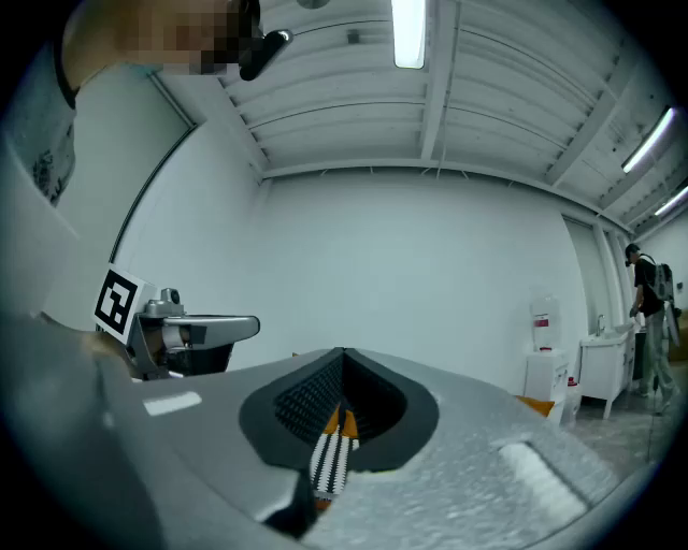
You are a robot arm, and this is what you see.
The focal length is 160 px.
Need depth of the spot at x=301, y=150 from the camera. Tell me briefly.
The spot at x=301, y=150 is at a depth of 62.2 inches.
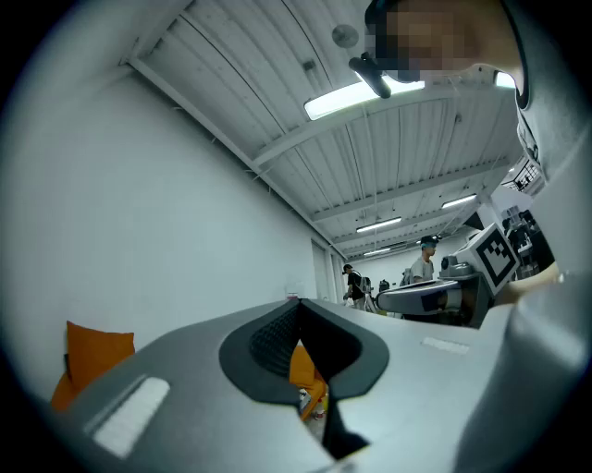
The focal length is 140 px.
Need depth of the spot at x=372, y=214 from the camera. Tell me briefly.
The spot at x=372, y=214 is at a depth of 130.9 inches.
